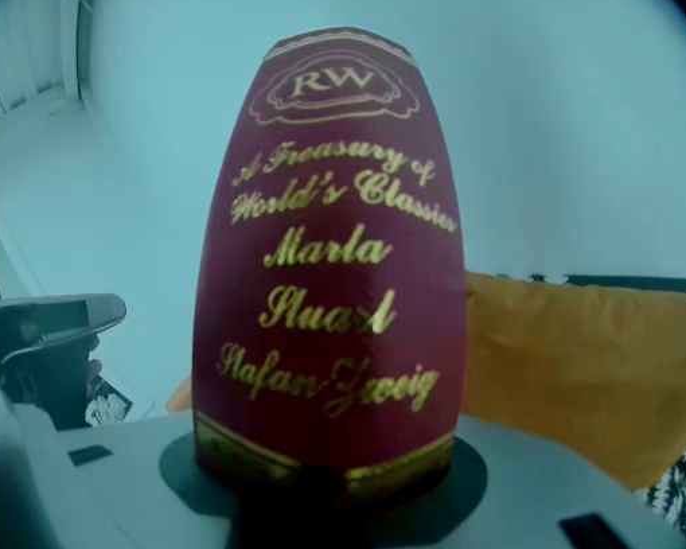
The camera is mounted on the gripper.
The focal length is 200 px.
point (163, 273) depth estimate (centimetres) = 114.1
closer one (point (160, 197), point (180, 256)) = point (160, 197)
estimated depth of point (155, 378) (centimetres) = 105.6
